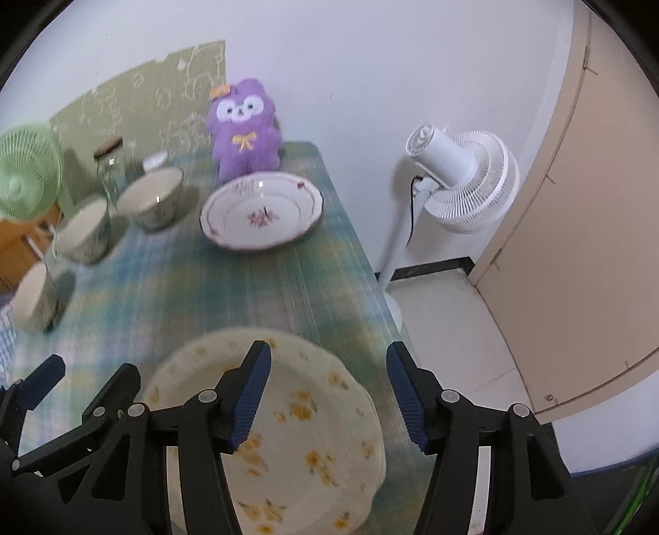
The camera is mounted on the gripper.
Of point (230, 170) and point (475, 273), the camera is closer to point (230, 170).
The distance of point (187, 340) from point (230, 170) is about 12.6 inches.
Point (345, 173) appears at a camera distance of 26.1 inches.
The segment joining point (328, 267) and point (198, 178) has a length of 14.0 inches.
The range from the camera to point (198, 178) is 17.5 inches.
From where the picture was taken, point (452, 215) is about 20.7 inches away.
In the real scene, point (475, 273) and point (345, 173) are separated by 37.2 inches, point to point.
